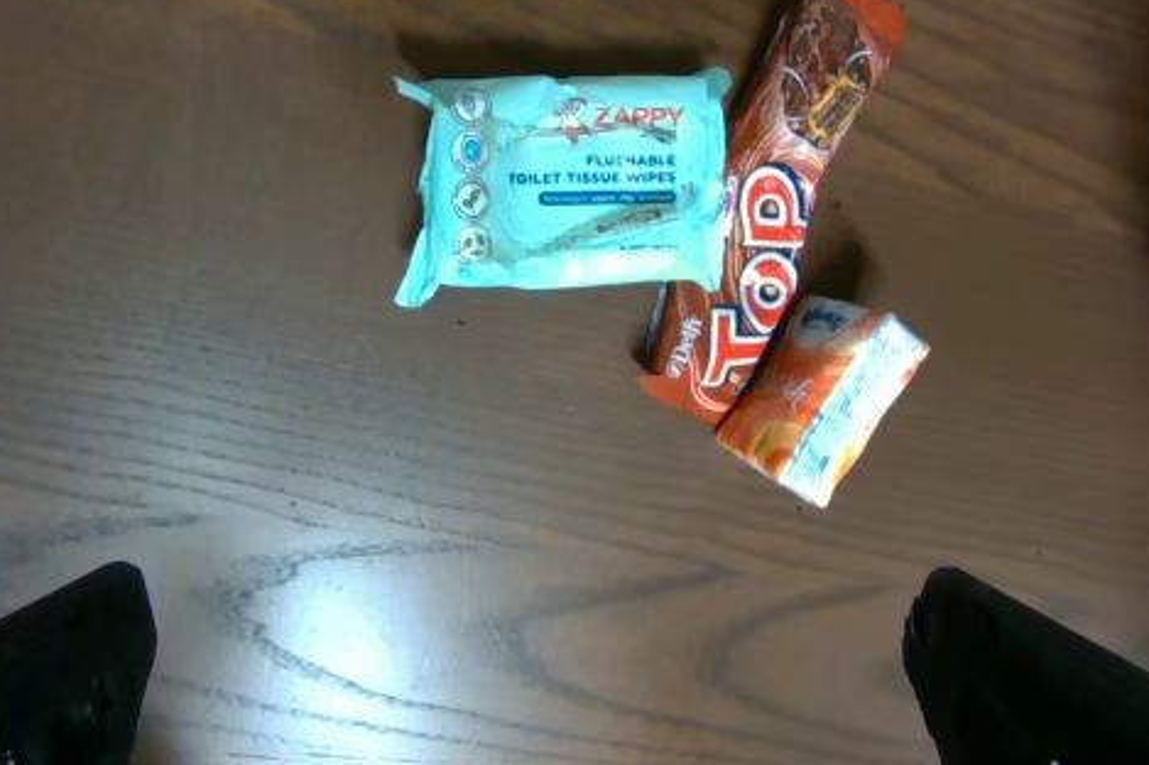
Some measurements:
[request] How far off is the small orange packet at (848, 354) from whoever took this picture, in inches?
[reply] 11.2 inches
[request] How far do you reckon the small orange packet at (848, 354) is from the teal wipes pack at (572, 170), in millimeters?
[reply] 119 millimeters
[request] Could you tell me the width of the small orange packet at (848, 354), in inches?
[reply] 1.8 inches
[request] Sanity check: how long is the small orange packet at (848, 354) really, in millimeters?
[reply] 70 millimeters
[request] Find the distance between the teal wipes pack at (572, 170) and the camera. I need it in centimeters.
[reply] 27.4 centimeters
